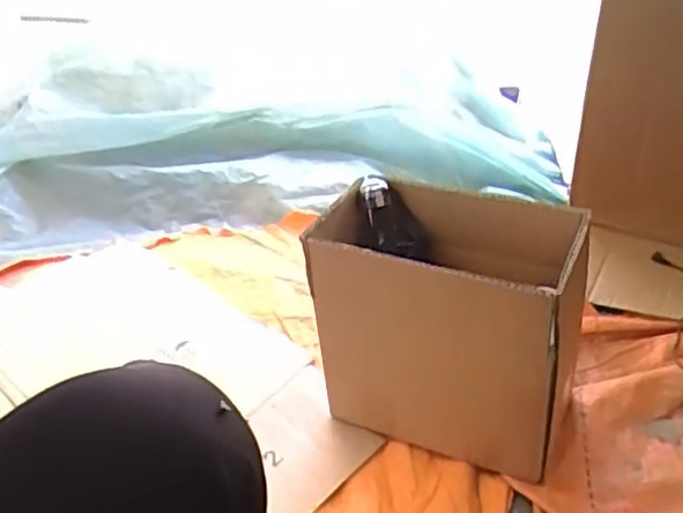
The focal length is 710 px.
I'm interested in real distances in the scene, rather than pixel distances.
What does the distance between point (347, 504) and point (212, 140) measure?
0.875 meters

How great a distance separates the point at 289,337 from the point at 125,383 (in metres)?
0.663

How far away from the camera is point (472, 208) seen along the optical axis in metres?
0.752

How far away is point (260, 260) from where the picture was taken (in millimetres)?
1151

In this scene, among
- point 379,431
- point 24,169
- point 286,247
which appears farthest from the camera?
point 24,169

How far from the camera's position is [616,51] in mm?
909

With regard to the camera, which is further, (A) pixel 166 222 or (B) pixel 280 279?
(A) pixel 166 222

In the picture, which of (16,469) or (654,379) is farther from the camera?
(654,379)

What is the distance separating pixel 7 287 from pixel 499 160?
85.2cm

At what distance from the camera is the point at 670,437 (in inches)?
31.86

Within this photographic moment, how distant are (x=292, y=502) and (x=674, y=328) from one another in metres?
0.538

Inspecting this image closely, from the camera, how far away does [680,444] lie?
2.619ft

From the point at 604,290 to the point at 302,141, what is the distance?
2.041 ft

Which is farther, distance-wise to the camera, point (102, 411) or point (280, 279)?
point (280, 279)

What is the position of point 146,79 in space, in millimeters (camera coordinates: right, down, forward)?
(-426, -387, 1543)

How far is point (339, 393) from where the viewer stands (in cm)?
85.7

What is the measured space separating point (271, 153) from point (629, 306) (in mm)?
712

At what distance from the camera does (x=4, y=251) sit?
48.28 inches

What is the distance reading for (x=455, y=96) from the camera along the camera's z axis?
1438 mm

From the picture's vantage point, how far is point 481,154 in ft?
3.991

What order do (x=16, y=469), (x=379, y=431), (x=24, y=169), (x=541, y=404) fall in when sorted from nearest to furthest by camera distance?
(x=16, y=469) < (x=541, y=404) < (x=379, y=431) < (x=24, y=169)

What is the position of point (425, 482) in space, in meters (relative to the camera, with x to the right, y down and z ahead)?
(0.093, 0.248, 0.773)

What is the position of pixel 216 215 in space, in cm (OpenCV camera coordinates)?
(-22.4, -7.4, 127.0)
